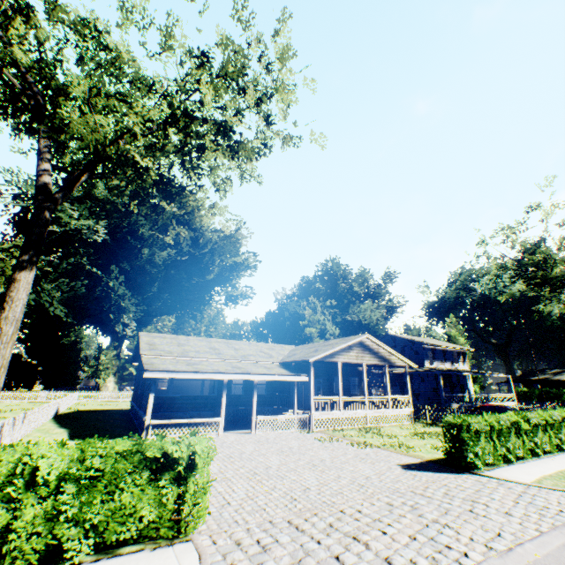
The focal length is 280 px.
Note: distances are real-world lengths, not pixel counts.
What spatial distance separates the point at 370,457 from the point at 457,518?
593 centimetres

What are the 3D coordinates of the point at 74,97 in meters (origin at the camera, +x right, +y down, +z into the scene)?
(-9.96, -8.86, 13.53)

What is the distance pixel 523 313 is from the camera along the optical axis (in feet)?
233

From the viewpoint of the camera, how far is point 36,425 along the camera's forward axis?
16906 millimetres

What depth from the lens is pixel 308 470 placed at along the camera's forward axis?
10.2 meters

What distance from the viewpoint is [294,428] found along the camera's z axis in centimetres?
1842

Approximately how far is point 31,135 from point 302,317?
156 feet

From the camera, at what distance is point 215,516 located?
6.61 m

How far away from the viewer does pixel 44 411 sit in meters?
18.3

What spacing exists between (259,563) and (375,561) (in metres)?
2.04

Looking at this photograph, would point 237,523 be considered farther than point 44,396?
No

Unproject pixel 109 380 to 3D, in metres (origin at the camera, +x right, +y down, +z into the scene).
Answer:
(-26.46, 15.02, 43.09)

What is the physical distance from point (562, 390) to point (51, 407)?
6791cm

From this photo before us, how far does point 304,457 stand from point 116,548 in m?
8.26

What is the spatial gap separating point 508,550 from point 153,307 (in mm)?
47160

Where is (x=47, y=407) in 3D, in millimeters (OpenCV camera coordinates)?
(-15706, 8339, 18859)

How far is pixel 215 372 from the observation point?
53.8 ft

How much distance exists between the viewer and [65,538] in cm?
470

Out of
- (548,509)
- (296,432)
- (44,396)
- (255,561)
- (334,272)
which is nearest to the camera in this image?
(255,561)

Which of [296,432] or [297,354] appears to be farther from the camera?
[297,354]

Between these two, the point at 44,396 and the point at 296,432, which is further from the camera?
the point at 44,396

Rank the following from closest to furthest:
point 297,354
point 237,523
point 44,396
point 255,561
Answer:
point 255,561 < point 237,523 < point 297,354 < point 44,396

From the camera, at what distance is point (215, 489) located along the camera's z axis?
826cm
